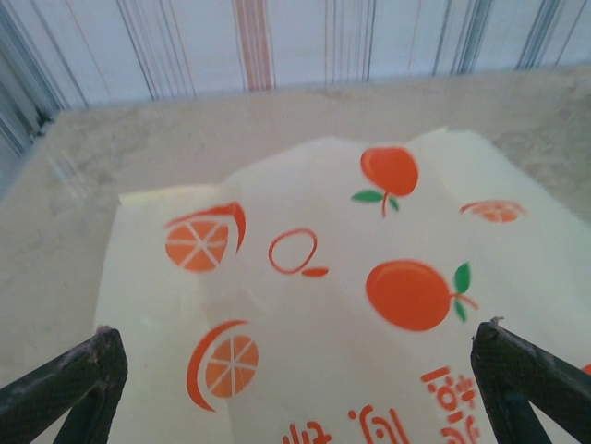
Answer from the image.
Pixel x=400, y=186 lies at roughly 30.6 centimeters from the camera.
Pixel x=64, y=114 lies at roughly 42.4 centimeters from the camera.
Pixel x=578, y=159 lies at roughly 31.7 centimeters from the camera.
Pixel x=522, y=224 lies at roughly 27.1 centimeters from the camera.
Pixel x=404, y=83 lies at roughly 42.8 centimeters from the camera.
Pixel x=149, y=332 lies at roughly 23.1 centimeters from the camera.
